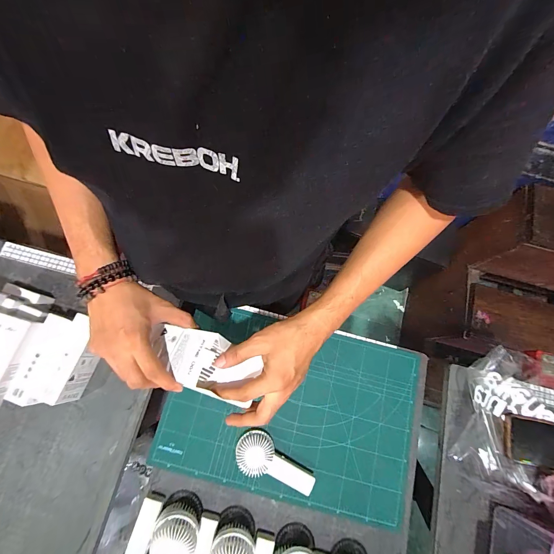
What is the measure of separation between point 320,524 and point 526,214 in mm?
976

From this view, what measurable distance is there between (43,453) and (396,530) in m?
0.623

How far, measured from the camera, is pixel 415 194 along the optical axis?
13.38 inches

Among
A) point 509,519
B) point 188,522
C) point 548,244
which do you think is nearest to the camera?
point 188,522

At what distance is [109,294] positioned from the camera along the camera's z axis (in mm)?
342

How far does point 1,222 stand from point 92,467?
4.843 ft

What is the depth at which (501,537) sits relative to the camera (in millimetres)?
477

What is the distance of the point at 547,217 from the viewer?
0.842 m

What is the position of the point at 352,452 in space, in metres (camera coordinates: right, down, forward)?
(0.136, 0.316, 0.517)

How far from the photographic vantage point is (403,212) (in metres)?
0.342

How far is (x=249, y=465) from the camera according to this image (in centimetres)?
47.7

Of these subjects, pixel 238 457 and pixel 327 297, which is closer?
pixel 327 297

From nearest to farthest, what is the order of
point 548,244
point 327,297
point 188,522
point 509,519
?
point 327,297 → point 188,522 → point 509,519 → point 548,244

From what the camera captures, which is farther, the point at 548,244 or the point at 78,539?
the point at 548,244

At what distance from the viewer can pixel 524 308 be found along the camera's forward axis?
103.0 centimetres

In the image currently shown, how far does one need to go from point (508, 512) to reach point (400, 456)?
18.5 cm

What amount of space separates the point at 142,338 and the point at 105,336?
44 mm

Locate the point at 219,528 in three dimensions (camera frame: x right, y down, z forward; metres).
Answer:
(-0.093, 0.411, 0.469)

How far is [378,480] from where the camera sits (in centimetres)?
50.6

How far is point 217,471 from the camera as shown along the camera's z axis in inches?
19.69

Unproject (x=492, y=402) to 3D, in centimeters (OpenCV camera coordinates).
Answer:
(41.0, 23.8, 54.7)

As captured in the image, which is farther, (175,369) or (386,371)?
(386,371)

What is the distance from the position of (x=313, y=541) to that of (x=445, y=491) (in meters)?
0.248
